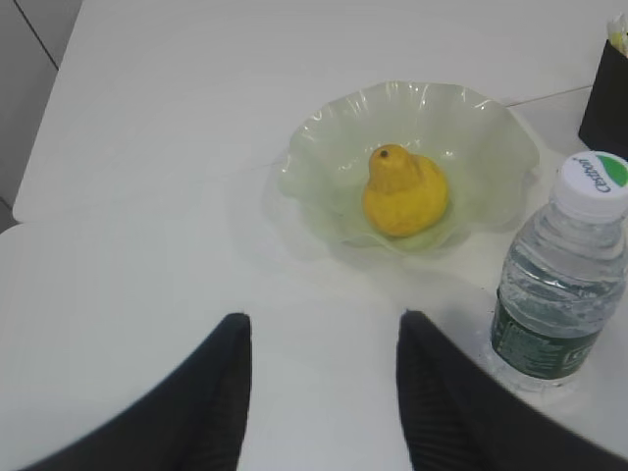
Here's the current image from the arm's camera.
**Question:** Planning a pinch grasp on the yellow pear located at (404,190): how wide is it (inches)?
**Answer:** About 2.7 in

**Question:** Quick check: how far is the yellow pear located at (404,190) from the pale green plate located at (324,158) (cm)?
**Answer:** About 11.8 cm

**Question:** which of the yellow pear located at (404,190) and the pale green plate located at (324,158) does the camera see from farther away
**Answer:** The pale green plate

